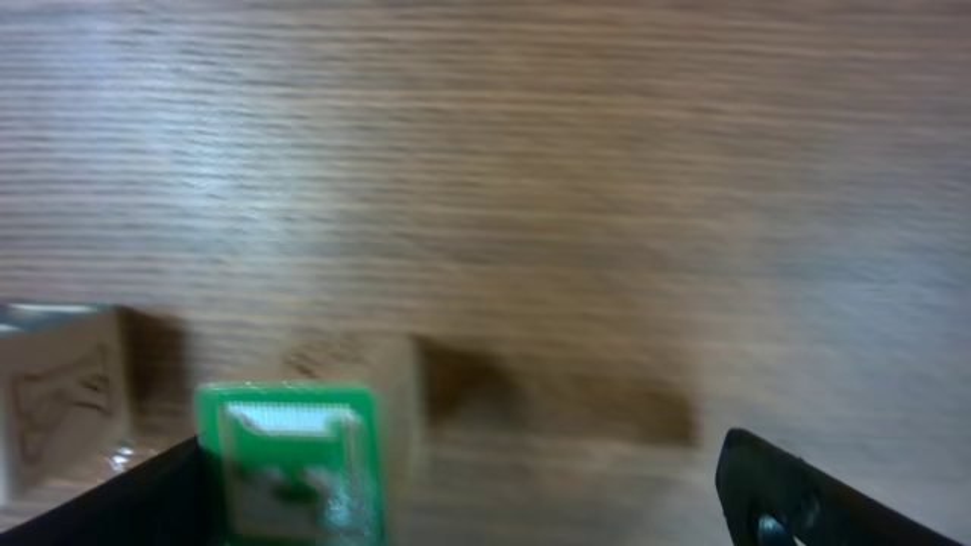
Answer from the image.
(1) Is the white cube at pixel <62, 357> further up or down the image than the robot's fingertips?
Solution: up
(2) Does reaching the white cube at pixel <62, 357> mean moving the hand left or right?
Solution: left
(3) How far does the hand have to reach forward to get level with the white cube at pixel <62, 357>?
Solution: 0.7 cm
